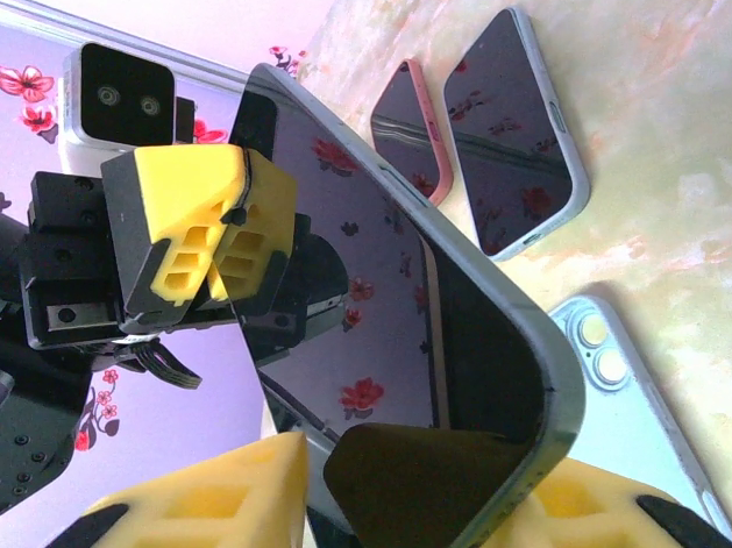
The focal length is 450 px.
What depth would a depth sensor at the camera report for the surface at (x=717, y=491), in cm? 15
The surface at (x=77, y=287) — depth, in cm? 18
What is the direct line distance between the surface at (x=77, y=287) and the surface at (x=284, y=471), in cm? 15
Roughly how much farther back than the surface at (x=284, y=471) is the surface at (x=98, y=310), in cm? 11
